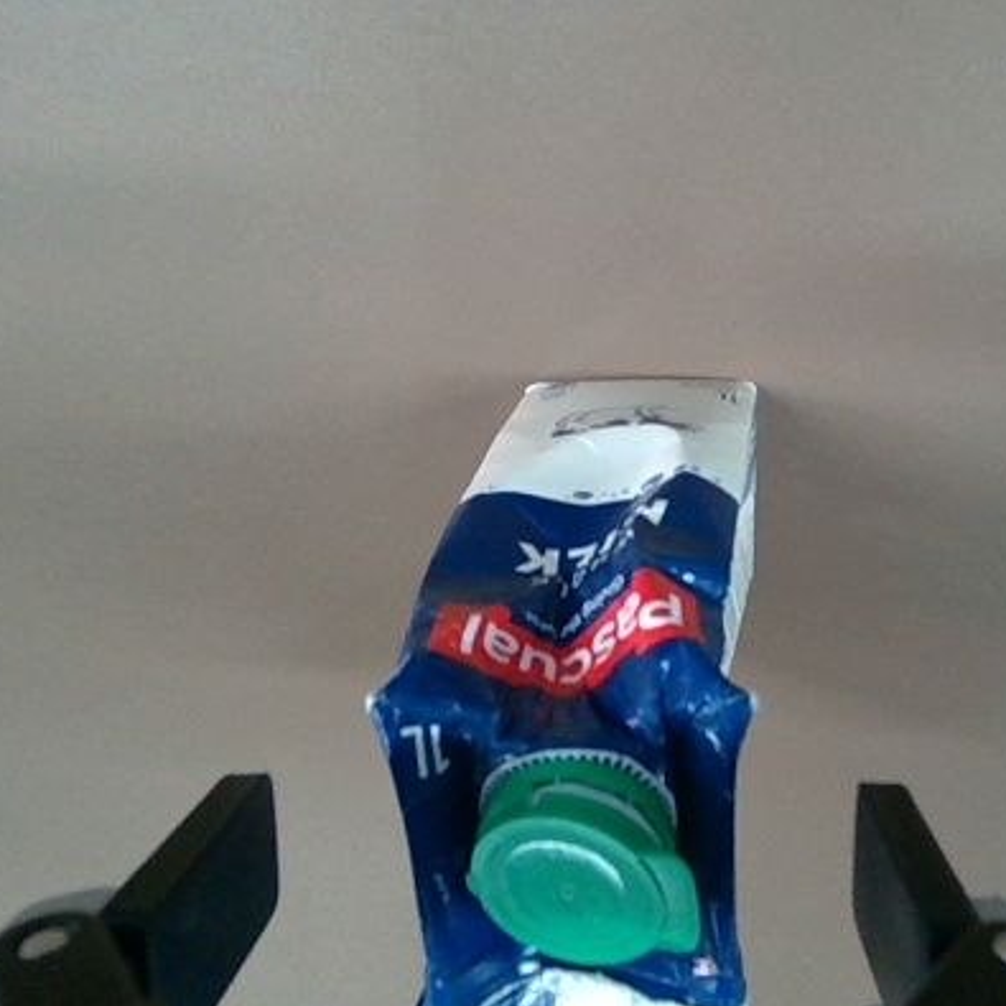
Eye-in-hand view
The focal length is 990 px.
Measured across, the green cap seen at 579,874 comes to three centimetres.
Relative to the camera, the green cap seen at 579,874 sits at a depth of fourteen centimetres.
